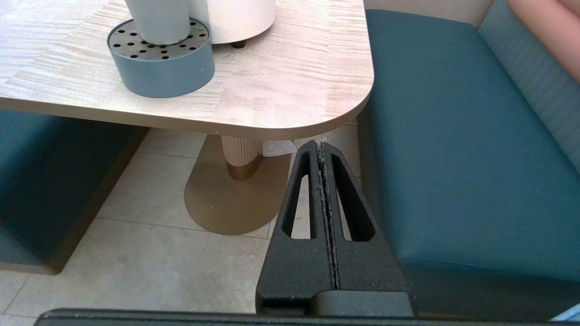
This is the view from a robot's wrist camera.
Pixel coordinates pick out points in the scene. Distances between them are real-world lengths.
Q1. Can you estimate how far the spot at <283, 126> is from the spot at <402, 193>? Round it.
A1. 44 cm.

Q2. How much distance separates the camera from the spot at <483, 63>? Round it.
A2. 107 cm.

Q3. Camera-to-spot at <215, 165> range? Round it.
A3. 124 cm.

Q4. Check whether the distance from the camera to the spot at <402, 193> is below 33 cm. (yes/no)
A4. No.

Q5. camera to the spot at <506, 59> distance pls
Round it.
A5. 109 cm.

